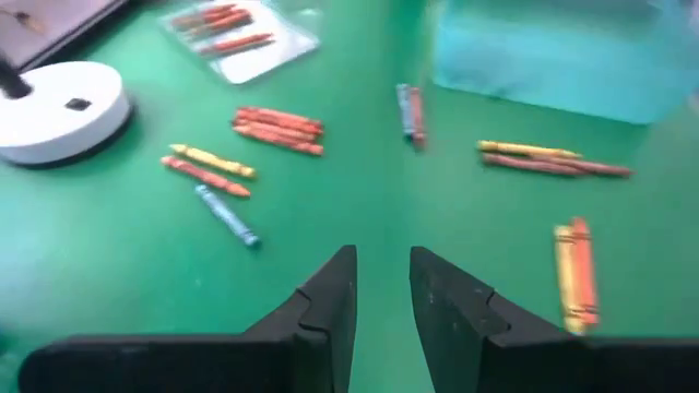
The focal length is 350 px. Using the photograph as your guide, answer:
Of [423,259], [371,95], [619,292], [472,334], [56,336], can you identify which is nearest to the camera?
[472,334]

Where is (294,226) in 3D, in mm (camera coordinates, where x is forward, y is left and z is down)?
(287, 47, 22)

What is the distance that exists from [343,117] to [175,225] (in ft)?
0.619

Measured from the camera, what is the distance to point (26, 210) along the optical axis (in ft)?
0.962

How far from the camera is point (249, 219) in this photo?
0.956 ft

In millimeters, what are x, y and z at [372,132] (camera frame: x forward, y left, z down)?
(352, -20, -67)

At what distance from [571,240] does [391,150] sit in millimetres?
169

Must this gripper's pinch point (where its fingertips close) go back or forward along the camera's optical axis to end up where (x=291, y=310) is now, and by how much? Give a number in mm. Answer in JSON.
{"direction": "back", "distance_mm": 44}

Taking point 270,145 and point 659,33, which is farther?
point 659,33

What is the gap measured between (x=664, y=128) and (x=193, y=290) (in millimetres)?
469

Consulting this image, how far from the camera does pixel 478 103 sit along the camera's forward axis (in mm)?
381

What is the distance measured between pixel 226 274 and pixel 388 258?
12.2 centimetres

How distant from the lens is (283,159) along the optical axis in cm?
33.0

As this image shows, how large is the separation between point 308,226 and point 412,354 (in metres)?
0.123

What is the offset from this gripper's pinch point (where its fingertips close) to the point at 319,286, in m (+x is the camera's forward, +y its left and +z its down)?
(-0.034, 0.017, -0.001)

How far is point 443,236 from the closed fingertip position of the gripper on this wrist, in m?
0.186

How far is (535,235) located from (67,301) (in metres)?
0.355

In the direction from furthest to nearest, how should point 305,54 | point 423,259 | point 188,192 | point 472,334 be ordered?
1. point 305,54
2. point 188,192
3. point 423,259
4. point 472,334

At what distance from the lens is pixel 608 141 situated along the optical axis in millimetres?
348

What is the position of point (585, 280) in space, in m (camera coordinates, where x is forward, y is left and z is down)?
(0.257, -0.171, 0.059)

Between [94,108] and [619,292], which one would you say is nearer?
[619,292]

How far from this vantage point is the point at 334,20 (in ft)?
1.572

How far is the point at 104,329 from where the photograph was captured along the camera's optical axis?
23.8 cm

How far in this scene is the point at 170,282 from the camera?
25.8 cm

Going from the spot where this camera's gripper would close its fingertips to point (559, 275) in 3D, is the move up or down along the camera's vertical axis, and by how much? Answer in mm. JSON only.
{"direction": "down", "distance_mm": 38}

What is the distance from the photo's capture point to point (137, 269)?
0.866ft

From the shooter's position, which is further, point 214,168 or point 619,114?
point 619,114
